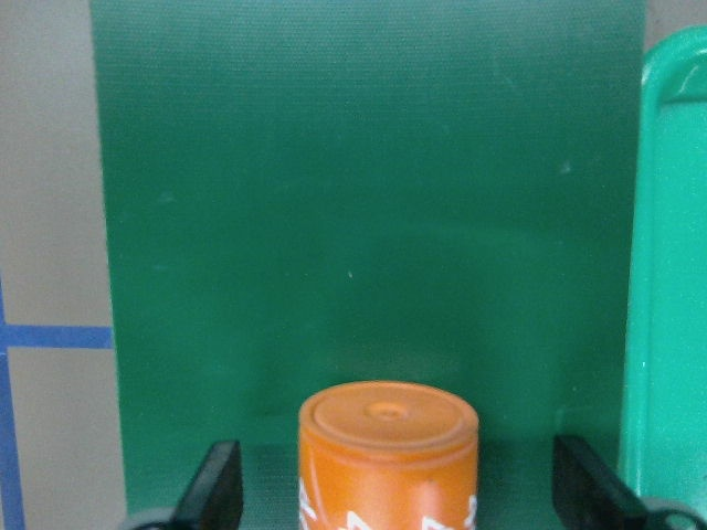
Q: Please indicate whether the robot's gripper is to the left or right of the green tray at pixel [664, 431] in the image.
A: Left.
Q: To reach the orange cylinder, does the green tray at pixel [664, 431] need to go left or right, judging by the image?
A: Left.
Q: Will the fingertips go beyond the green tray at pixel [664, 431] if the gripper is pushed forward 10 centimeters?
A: Yes.
